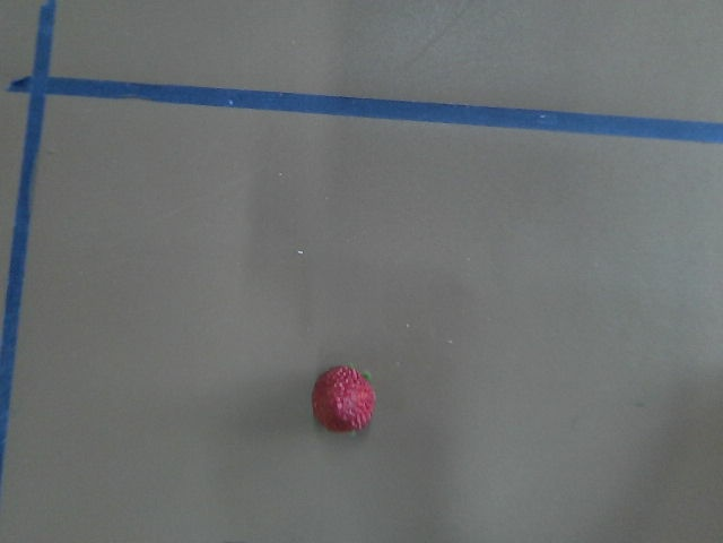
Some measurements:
how far away is the spot at pixel 676,263 from the camera in this shot
Answer in centimeters.
Answer:
approximately 26.0 centimeters
How far from the camera would you say the spot at pixel 475,61 is? Answer in centimeters.
Answer:
approximately 27.1 centimeters
How far away does the spot at pixel 595,221 sit from the point where this was shot? Answer in centimeters.
Answer:
approximately 26.4 centimeters
How far off is the spot at pixel 118,238 from the spot at pixel 567,373? Answer in centimeters.
Answer:
approximately 24.9 centimeters
Estimate the distance between the camera and the spot at pixel 12,370. Answer in centimeters.
Answer:
approximately 29.2 centimeters
How far from the spot at pixel 475,61 is the spot at pixel 473,143? Answer in centimeters.
Answer:
approximately 4.2 centimeters
